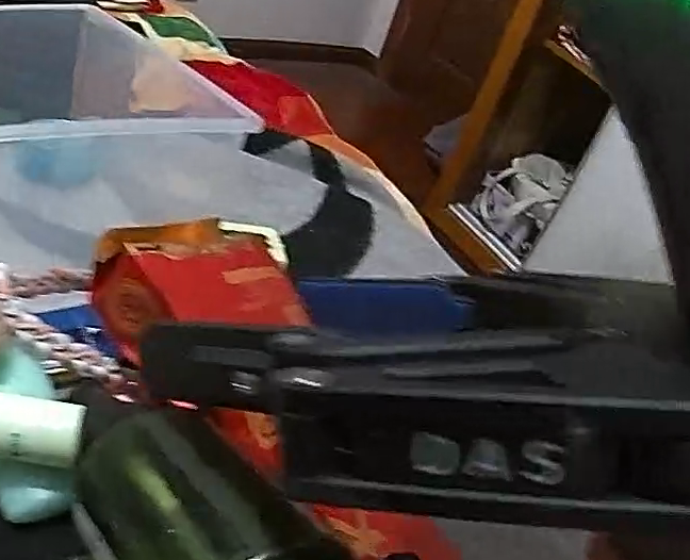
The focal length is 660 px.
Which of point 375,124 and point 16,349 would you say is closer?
point 16,349

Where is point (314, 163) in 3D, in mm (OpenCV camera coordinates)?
(-15, -65, 363)

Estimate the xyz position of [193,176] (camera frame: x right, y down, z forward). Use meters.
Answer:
(-0.046, -0.033, 0.200)

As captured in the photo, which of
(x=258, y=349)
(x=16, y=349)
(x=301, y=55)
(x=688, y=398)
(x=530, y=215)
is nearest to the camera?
(x=688, y=398)

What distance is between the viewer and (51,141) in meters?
0.160

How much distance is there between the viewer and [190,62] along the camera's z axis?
72.6 cm

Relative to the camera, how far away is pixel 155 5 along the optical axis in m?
0.863

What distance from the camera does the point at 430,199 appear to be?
167.2 centimetres

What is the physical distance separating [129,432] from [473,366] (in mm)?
75

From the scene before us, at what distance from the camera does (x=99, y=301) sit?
17.0 cm

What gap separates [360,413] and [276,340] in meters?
0.033

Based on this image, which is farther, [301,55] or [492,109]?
[301,55]

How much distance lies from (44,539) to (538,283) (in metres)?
0.146

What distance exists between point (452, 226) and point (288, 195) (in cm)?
134.5

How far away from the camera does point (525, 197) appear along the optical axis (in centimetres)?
156.4

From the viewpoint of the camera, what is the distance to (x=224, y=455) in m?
0.130

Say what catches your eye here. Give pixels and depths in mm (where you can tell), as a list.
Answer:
- red bag [211,294]: 171 mm
- green glass bottle [211,555]

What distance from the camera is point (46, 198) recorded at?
17.0cm
